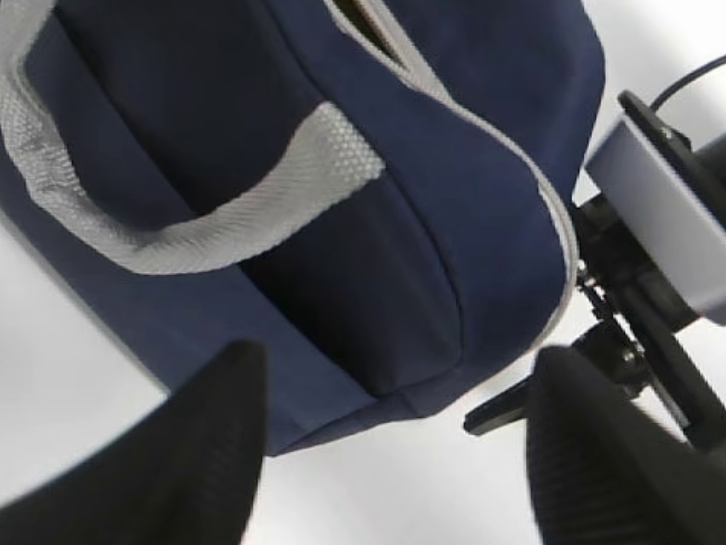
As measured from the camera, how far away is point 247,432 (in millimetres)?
109

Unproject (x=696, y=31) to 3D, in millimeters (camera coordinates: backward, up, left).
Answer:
(-548, 181, -250)

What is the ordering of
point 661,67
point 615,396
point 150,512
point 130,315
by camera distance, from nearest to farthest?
1. point 150,512
2. point 615,396
3. point 130,315
4. point 661,67

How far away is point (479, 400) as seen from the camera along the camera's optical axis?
41.3 centimetres

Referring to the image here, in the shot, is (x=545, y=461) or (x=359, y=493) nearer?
(x=545, y=461)

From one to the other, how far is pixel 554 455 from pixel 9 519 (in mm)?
70

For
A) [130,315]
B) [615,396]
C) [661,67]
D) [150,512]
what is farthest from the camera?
[661,67]

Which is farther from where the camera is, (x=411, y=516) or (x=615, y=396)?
(x=411, y=516)

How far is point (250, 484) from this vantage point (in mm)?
114

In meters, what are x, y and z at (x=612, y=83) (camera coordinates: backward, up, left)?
(-0.508, 0.131, -0.173)

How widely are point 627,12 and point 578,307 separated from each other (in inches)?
9.17

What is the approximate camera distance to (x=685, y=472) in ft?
0.268

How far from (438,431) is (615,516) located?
321mm

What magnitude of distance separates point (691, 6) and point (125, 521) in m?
0.598

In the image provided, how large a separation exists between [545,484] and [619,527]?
0.029 m

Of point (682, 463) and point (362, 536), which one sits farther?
point (362, 536)

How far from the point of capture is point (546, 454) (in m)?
0.111

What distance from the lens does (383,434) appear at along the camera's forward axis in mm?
391

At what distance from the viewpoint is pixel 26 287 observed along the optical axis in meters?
0.355

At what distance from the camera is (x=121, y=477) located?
79 mm

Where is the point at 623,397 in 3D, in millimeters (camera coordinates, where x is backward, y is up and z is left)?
(-100, -16, -34)

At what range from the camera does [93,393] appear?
352 mm

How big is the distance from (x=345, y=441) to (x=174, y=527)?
0.313 m
